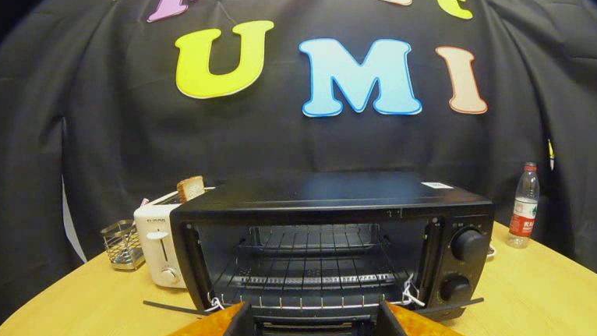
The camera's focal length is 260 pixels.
Query: Is the white pop-up toaster seen at (x=159, y=244) nearer the camera than the surface at (x=422, y=168), or is it the reverse?
A) the white pop-up toaster seen at (x=159, y=244) B) the surface at (x=422, y=168)
Result: A)
Query: How much distance separates the camera from the surface at (x=469, y=323)?
A) 20.7 centimetres B) 99.0 centimetres C) 45.3 centimetres D) 9.5 centimetres
Result: A)
Query: Depth estimate for the surface at (x=306, y=70), please.
A) 38.8 centimetres B) 21.8 centimetres C) 69.0 centimetres D) 122.8 centimetres
Result: C)
Query: How much deeper does the surface at (x=171, y=86) sit in the image than the surface at (x=257, y=209)?
A) 24.9 centimetres B) 168.9 centimetres C) 89.2 centimetres D) 47.2 centimetres
Result: D)
